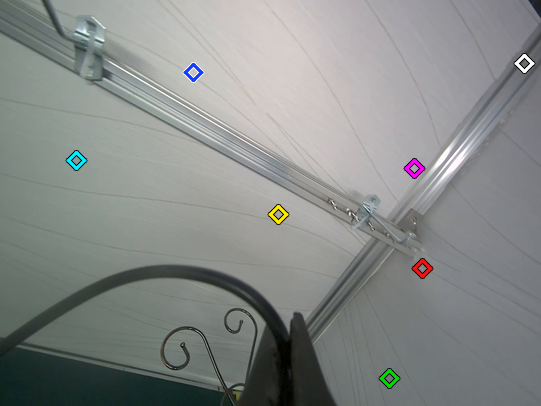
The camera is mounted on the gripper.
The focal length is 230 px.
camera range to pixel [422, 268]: 39.7 cm
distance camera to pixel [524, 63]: 33.1 cm
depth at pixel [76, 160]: 38.3 cm
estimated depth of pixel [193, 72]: 32.6 cm
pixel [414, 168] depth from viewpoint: 39.5 cm
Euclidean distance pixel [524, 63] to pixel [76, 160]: 72.6 cm
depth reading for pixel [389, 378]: 36.8 cm
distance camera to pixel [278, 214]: 43.1 cm
